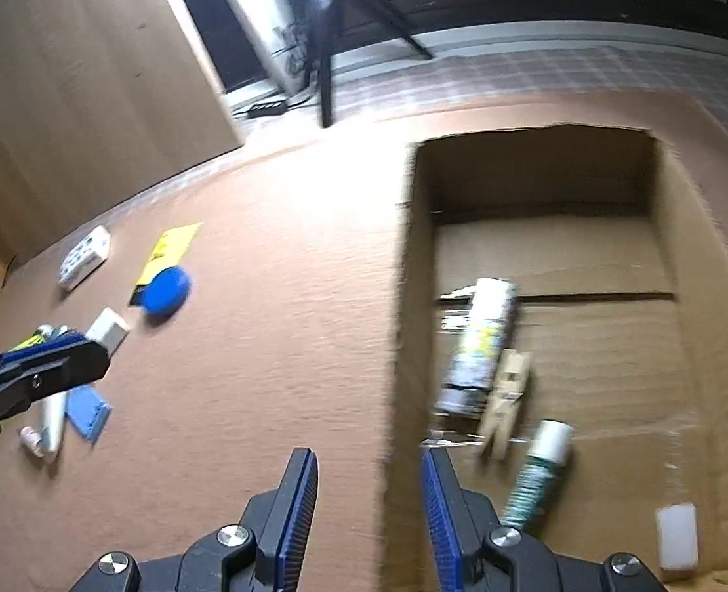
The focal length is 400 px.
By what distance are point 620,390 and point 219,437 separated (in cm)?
24.2

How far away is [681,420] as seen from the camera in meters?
0.154

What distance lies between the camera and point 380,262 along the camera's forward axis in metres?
0.280

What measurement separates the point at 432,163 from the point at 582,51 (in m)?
0.378

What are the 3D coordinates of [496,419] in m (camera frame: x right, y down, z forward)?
(0.064, 0.057, 0.179)

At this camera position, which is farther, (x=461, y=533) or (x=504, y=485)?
(x=504, y=485)

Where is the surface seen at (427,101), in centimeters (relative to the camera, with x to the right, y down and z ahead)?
(6.8, -21.3, 40.0)

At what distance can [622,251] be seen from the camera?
0.720ft

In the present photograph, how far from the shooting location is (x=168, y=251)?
0.381 m

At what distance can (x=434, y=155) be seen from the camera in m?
0.249

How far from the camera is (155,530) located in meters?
0.212

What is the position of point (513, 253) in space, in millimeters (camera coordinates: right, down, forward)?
(95, -29, 244)

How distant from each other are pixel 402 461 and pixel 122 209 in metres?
0.543

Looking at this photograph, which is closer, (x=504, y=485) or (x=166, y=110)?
(x=504, y=485)

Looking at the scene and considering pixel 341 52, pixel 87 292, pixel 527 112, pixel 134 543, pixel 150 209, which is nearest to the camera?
pixel 134 543

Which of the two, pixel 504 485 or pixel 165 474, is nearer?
pixel 504 485

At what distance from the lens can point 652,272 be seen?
0.204 metres

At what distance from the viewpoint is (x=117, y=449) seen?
0.857 feet

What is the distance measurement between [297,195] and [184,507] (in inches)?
10.67

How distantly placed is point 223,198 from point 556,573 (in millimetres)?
421

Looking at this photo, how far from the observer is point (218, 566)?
0.190ft

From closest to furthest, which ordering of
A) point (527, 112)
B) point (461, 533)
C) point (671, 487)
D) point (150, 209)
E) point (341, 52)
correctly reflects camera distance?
point (461, 533) → point (671, 487) → point (527, 112) → point (150, 209) → point (341, 52)

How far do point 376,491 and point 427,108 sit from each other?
36.0cm
